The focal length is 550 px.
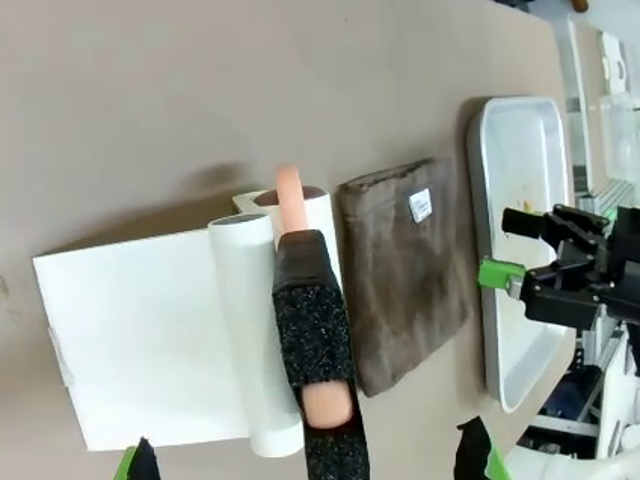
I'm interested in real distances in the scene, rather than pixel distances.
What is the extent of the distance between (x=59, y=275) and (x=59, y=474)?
4.05 inches

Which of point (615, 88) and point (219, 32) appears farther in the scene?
point (615, 88)

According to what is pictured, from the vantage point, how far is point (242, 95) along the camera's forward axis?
0.33 m

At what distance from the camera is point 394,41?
0.45m

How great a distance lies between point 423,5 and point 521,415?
55.9 centimetres

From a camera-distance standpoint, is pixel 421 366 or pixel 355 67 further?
pixel 421 366

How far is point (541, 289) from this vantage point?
40.2 centimetres

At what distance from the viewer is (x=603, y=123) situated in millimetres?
1800

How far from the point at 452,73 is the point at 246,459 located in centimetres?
41.0

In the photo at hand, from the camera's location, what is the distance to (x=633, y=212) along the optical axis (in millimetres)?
405

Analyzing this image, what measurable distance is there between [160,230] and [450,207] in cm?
30.6

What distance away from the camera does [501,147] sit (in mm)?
622

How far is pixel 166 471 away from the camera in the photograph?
0.933ft

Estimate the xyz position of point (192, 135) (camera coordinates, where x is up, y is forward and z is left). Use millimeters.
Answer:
(59, 297, 70)

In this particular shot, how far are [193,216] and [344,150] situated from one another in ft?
0.47

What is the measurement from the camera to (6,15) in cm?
21.2

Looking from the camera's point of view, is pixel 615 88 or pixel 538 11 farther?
pixel 538 11

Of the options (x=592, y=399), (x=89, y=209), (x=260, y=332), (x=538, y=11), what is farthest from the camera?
(x=538, y=11)

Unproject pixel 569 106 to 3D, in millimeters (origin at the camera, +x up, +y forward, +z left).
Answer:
(446, 1663, -834)

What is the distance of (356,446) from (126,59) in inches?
8.60

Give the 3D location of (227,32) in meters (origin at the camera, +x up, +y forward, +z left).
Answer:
(0.127, 0.314, 0.054)

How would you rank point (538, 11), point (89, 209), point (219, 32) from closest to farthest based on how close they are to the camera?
point (89, 209) → point (219, 32) → point (538, 11)

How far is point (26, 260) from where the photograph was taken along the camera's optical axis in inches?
8.89
